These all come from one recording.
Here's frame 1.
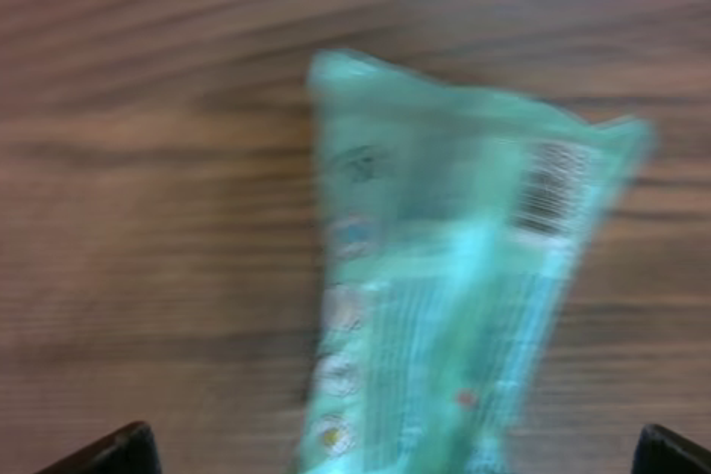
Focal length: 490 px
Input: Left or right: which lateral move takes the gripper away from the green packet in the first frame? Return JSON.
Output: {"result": "left"}
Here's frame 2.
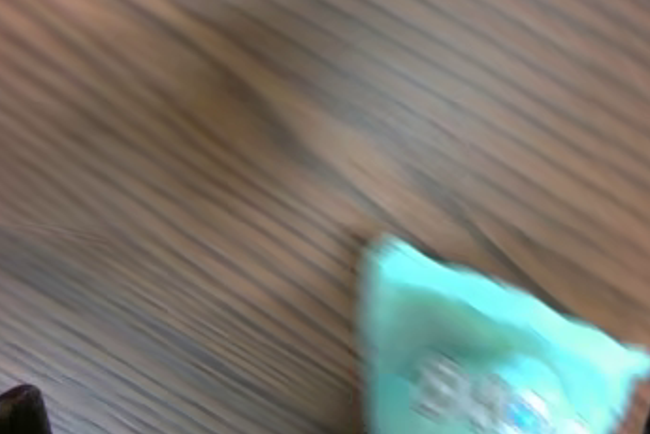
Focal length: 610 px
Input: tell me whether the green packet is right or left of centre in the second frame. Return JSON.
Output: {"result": "right"}
